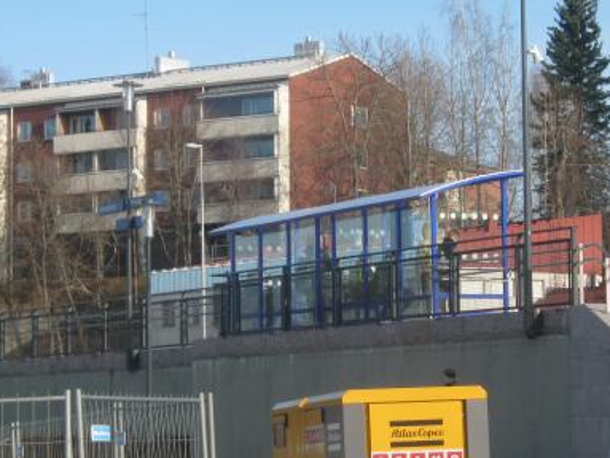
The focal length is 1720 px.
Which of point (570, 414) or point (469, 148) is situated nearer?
point (570, 414)

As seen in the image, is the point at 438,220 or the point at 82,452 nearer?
the point at 82,452

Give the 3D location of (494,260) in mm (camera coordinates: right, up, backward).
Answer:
(3214, -526, -29145)

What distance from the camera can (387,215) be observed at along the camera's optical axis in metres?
31.9

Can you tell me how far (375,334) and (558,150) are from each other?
44395 mm

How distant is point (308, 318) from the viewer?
32.2 m

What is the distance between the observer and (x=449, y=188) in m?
31.5

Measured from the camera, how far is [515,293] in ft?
89.6

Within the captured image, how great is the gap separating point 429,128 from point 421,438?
56002 mm

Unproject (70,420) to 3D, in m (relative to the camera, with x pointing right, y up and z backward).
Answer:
(-1.78, -1.46, -13.07)

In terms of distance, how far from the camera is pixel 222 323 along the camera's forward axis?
3471 cm

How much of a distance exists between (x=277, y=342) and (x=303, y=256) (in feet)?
10.9

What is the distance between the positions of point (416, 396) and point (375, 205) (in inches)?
649

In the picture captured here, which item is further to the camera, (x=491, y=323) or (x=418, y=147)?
(x=418, y=147)

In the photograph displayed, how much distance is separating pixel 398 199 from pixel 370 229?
3.35ft

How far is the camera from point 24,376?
43455 mm

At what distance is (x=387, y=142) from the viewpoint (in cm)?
7141

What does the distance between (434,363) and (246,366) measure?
20.5 ft

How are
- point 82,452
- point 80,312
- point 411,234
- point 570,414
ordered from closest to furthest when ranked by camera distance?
point 82,452
point 570,414
point 411,234
point 80,312

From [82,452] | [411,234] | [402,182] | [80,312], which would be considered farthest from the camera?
[402,182]

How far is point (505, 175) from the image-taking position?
107 ft

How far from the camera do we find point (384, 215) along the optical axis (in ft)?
105

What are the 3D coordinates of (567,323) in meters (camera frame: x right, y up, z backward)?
(3.80, -1.37, -24.87)
